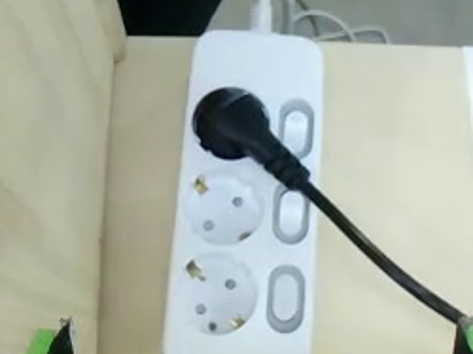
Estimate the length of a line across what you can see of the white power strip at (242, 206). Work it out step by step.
Real size ~ 6.6 cm
Opposite edges: (179, 201), (314, 213)
Apparent size = sqrt((314 - 179)**2 + (213 - 201)**2) = 136 px
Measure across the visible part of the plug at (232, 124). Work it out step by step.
Real size ~ 5.4 cm
Opposite edges: (196, 106), (295, 155)
Apparent size = sqrt((295 - 196)**2 + (155 - 106)**2) = 110 px
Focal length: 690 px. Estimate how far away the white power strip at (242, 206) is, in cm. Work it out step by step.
Distance = focal length * real size / apparent size = 690 * 6.6 / 136 = 33.5 cm
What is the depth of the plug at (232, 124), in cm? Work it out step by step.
Distance = focal length * real size / apparent size = 690 * 5.4 / 110 = 33.9 cm
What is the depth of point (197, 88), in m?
0.354
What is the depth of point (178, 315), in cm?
31.2
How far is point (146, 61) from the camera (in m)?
0.396
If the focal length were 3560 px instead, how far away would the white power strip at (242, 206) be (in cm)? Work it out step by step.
Distance = focal length * real size / apparent size = 3560 * 6.6 / 136 = 172.8 cm
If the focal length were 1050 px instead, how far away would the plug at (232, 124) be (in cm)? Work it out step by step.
Distance = focal length * real size / apparent size = 1050 * 5.4 / 110 = 51.5 cm
